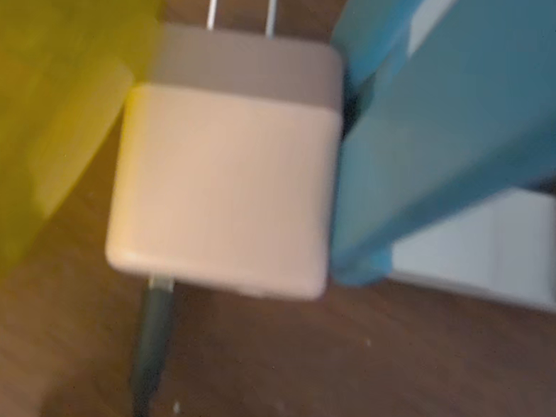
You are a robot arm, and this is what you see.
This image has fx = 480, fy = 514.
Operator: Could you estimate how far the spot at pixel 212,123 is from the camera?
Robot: 0.091 meters.
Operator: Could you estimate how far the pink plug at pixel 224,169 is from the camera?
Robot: 0.091 meters.
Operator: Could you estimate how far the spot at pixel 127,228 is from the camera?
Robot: 0.085 meters.
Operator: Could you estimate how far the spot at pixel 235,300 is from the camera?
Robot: 0.107 meters.
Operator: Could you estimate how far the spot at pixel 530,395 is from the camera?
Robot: 0.117 meters.
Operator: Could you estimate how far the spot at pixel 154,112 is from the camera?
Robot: 0.089 meters.
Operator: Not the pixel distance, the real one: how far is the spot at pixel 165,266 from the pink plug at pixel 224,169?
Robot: 0.020 meters.
